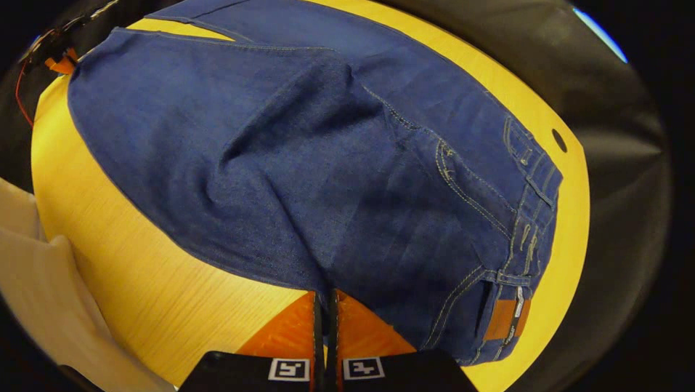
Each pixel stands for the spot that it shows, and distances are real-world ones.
Distance (the spot at pixel column 138, row 131, the spot at pixel column 215, row 281)	17.7 centimeters
Distance (the spot at pixel column 377, row 216, the spot at pixel column 250, row 114)	13.3 centimeters
Distance (the spot at pixel column 340, row 164, the spot at pixel column 457, row 277)	13.5 centimeters
depth reading for the spot at pixel column 215, row 281	13.5 centimeters
distance from camera to the spot at pixel column 377, row 216	16.5 centimeters
